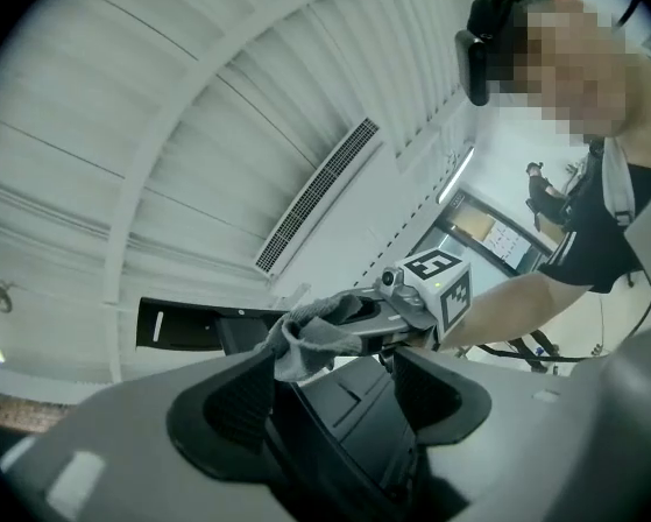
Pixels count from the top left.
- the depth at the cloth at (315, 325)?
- 0.130 m
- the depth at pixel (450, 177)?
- 2.187 m
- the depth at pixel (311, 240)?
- 1.420 m
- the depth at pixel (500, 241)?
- 2.497 m
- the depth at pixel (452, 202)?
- 3.136 m
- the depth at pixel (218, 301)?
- 1.570 m
